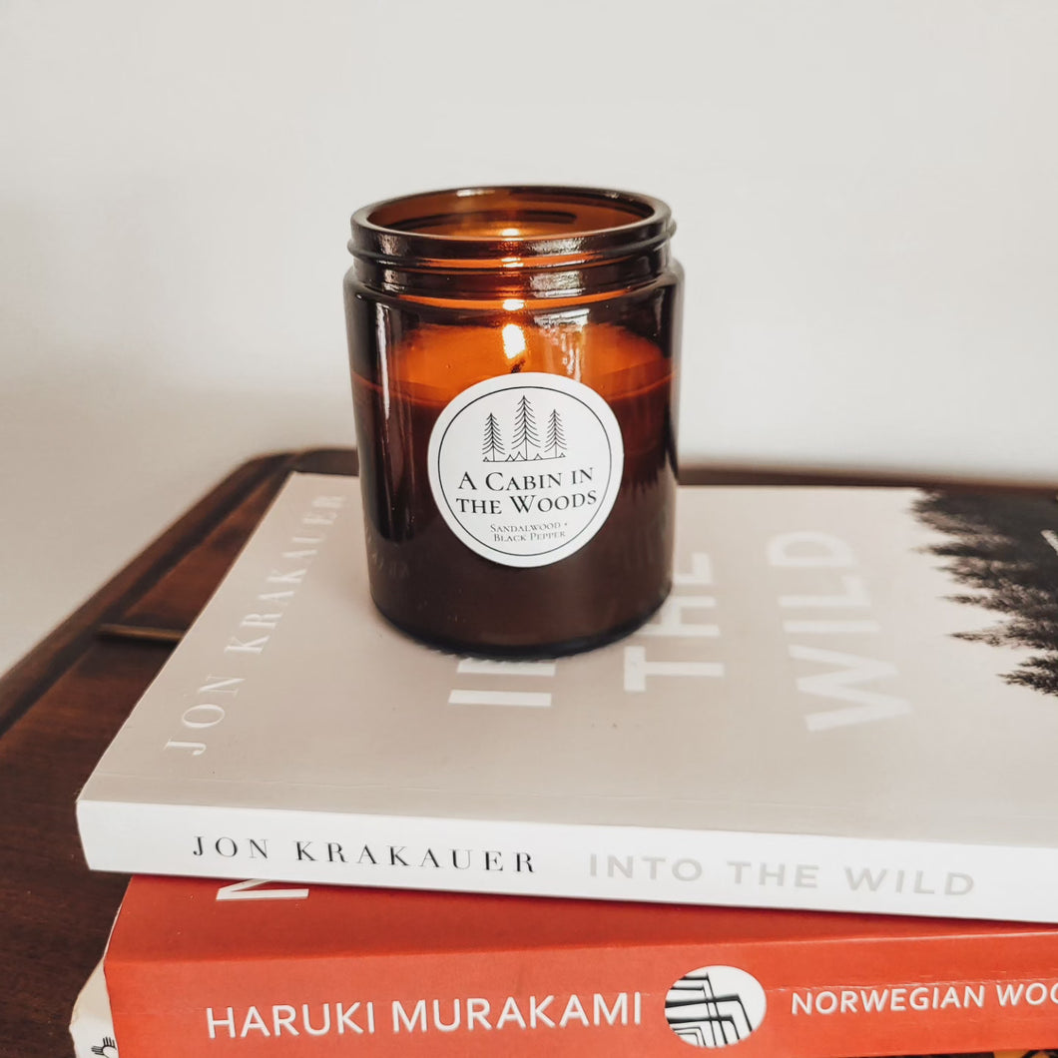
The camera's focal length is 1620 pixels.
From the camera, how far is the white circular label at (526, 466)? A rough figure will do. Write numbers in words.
Thirty-two centimetres.
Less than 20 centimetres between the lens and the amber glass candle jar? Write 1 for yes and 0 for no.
0
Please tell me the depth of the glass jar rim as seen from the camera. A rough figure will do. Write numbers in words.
Thirty-six centimetres.
